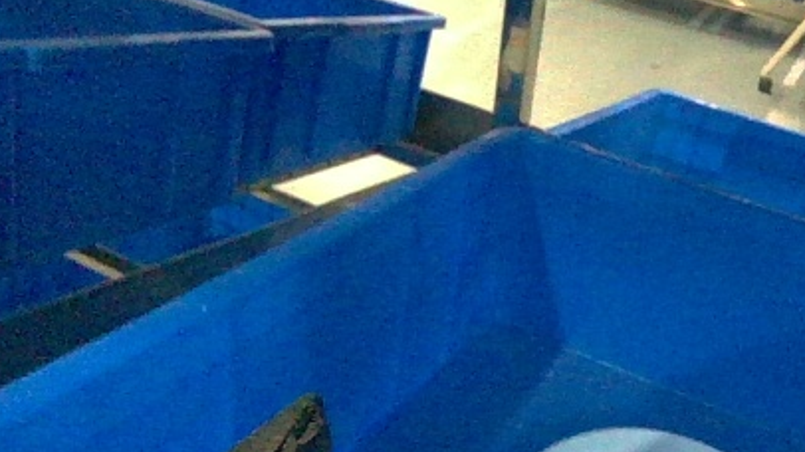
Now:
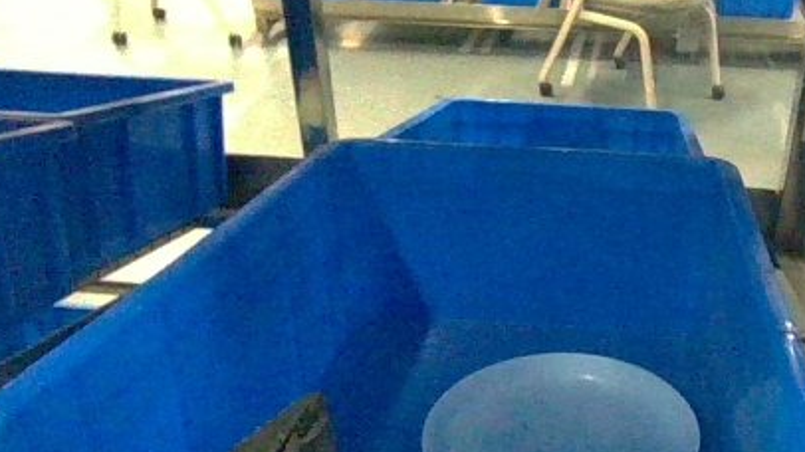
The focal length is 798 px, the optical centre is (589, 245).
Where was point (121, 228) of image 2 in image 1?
[299, 143]
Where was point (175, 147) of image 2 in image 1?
[373, 73]
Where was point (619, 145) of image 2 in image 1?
out of view
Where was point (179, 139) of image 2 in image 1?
[379, 66]
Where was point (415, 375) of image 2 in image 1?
[523, 412]
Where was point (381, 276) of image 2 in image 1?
[521, 285]
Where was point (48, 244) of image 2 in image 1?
[220, 149]
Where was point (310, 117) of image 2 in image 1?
[510, 74]
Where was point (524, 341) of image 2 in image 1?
[655, 406]
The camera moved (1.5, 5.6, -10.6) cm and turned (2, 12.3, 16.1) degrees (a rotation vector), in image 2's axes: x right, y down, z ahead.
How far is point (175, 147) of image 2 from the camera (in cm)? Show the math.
In image 1: (373, 73)
Lens distortion: small
Without the rotation = (373, 73) rotated by (-2, -12.3, -16.1) degrees = (138, 185)
Shift in y = 185 − 147 = 38 px
Pixels from centre = 185 − 245 = -60 px
Depth = (focal length × move down − pixels from centre × move ahead) ÷ shift = (798 × 5.6 − (-60) × (-10.6)) ÷ 38 = (4468.8 − 636) ÷ 38 = 3832.8 ÷ 38 = 100.9 cm
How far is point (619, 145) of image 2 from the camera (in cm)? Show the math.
In image 1: out of view, so can't triangulate
Depth by eye ≈ 110.8 cm
